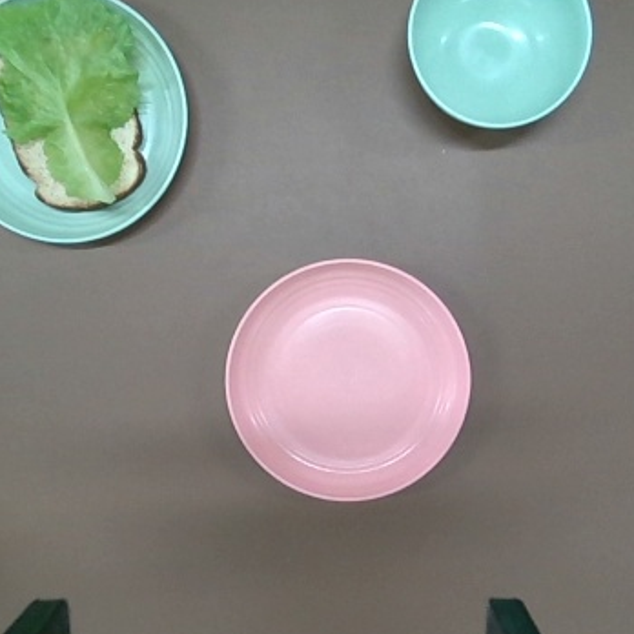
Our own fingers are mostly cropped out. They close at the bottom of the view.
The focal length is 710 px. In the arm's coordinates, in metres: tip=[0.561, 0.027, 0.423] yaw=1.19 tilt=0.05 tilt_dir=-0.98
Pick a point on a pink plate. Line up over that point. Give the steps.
Pink plate: pixel (348, 357)
Going straight down, the gripper lands at: (328, 354)
Offset right in the picture ≈ 0.016 m
Offset up in the picture ≈ -0.003 m
Picture right, in the arm's axes = (cos(yaw), sin(yaw)) = (cos(1.19), sin(1.19)) = (0.372, 0.928)
Picture up, in the arm's axes = (-sin(yaw), cos(yaw)) = (-0.928, 0.372)
Move = offset right * picture right + offset up * picture up = 0.016 * (0.372, 0.928) + (-0.003) * (-0.928, 0.372) = (0.009, 0.014) m
Target = tip + move = (0.561, 0.027) + (0.009, 0.014) = (0.570, 0.041) m
Distance to move = sqrt(0.009^2 + 0.014^2) = 0.017 m
Lined up before the move (within 0.02 m)? 0.017 < 0.02, so yes
